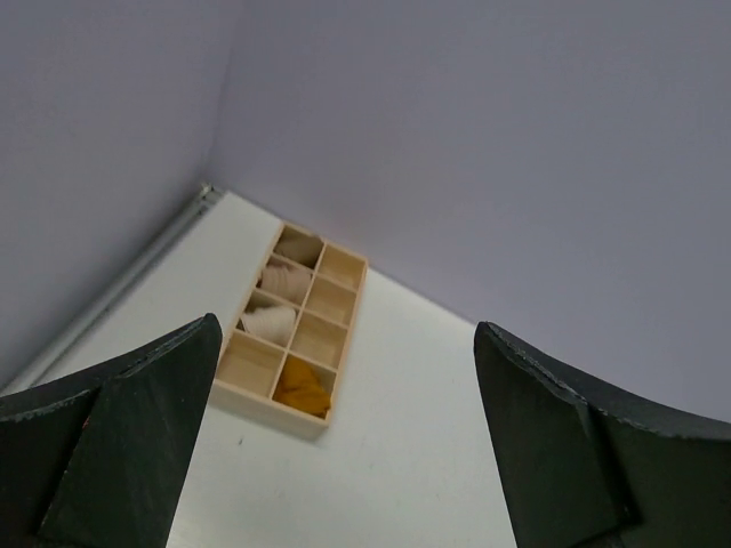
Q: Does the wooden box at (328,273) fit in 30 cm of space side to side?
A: yes
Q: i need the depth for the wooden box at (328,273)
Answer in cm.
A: 73.3 cm
